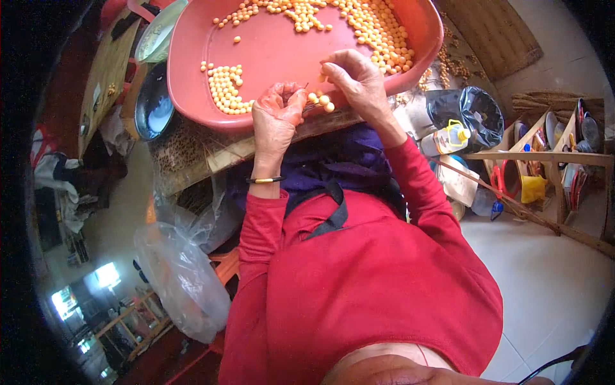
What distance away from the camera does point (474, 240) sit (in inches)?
20.42

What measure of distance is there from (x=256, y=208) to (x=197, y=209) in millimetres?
536

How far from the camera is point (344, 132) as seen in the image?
39.9 cm

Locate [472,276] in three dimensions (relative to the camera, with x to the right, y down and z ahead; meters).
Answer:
(0.171, 0.097, 0.168)

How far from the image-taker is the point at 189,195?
637 mm

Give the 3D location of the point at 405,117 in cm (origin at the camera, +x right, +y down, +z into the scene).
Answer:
(34.8, -33.2, 77.5)

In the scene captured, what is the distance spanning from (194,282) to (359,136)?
691 millimetres

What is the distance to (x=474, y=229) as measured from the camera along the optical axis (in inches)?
20.11

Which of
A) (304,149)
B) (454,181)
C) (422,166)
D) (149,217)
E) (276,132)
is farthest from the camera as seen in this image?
(149,217)

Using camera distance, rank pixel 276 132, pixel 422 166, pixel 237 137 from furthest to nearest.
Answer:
pixel 237 137 > pixel 422 166 > pixel 276 132

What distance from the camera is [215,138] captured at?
13.66 inches

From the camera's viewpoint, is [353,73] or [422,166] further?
[422,166]

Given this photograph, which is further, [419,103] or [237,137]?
[419,103]

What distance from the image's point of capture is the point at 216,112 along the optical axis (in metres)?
0.32

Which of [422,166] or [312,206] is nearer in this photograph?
[422,166]

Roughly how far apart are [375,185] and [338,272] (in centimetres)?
22.3

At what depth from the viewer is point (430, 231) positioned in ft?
0.87

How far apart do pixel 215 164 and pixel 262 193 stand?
6.45 inches

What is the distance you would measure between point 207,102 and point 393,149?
1.172 feet

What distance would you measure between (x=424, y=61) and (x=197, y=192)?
819mm

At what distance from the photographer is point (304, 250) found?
270mm

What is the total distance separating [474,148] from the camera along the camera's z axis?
567 mm

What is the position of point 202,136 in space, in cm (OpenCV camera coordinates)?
(-26.0, -11.9, 34.2)
